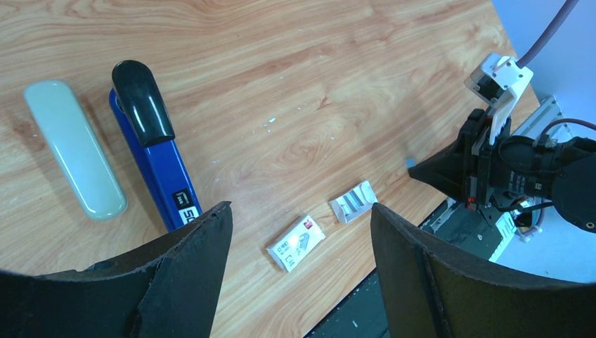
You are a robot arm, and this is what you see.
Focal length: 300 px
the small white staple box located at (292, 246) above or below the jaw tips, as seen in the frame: Below.
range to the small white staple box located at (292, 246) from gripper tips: 162 millimetres.
